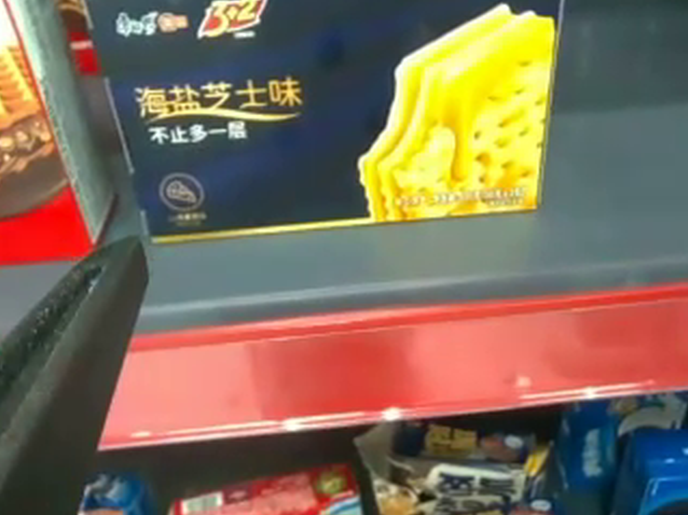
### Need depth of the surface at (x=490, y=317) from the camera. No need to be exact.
~24 cm

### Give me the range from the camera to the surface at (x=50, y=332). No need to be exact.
~10 cm

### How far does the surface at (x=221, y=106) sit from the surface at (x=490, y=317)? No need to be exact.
~12 cm

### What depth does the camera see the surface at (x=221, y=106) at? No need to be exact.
~25 cm

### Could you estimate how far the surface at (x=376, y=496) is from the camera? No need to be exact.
~58 cm

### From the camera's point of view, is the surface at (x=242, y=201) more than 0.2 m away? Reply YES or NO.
YES

